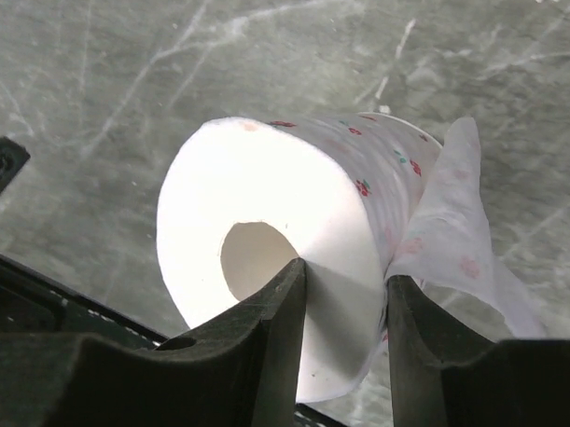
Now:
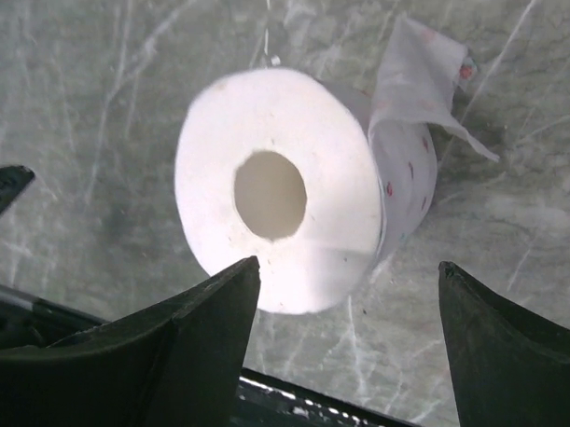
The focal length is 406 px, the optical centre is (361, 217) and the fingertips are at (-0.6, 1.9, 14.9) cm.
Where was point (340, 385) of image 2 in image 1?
[338, 406]
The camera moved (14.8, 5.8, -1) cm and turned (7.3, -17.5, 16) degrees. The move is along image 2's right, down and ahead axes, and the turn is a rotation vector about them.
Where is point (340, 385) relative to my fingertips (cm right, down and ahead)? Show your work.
Match in image 1: (338, 406)
Lens distortion: small
Without the rotation = (338, 406) rotated by (-7.3, 17.5, -16) degrees = (535, 466)
Shift in x = 535 - 340 = 195 px
Pixels from centre = 535 - 361 = 174 px
Depth = (focal length * move right - pixels from centre * move ahead) / shift = (406 * 14.8 - 174 * (-1)) / 195 = (6008.8 - (-174)) / 195 = 6182.8 / 195 = 31.7 cm
Right of the camera = (x - centre x) * depth / focal length = (340 - 361) * 31.7 / 406 = -1.6 cm
Down from the camera = (y - centre y) * depth / focal length = (385 - 217) * 31.7 / 406 = 13.1 cm
From the fingertips = (right, down, depth) - fingertips = (-1.6, 13.1, 31.7) - (-0.6, 1.9, 14.9) = (-1.0, 11.2, 16.8) cm
Is that point where the fingertips would close? no
